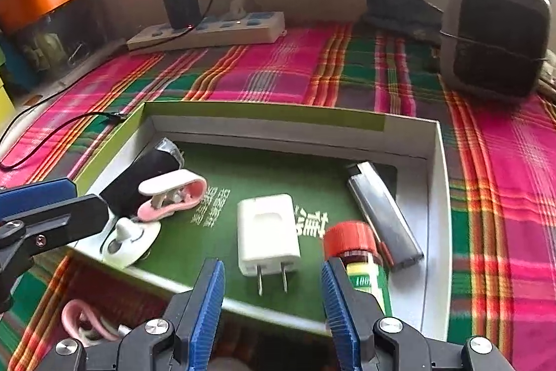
Question: 0.01 metres: is the pink clip at <175, 190> wider than that? Return a boolean.
Answer: True

Question: Can you estimate how far the pink clip at <175, 190> is from the box at <309, 143>?
Answer: 0.105 metres

Question: How far into the scene is the pink clip at <175, 190>, counting from the camera?
Answer: 0.195 metres

